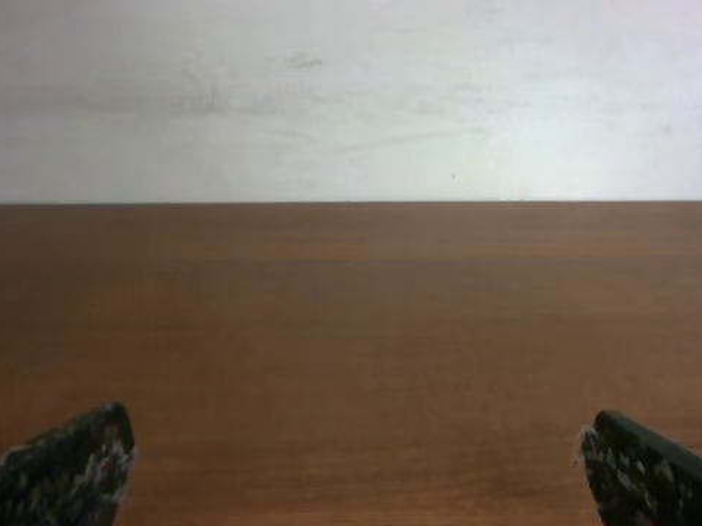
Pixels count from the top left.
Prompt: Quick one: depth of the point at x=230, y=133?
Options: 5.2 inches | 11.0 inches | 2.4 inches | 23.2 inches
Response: 23.2 inches

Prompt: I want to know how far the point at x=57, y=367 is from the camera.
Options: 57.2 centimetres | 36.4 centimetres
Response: 36.4 centimetres

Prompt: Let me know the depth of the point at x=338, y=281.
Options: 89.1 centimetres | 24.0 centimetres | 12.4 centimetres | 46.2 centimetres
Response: 46.2 centimetres

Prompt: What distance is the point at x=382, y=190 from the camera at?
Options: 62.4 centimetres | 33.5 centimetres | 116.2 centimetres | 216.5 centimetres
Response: 62.4 centimetres

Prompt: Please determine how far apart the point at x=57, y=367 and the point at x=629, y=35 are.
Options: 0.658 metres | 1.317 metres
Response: 0.658 metres

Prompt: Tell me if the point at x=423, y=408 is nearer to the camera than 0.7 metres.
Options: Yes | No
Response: Yes

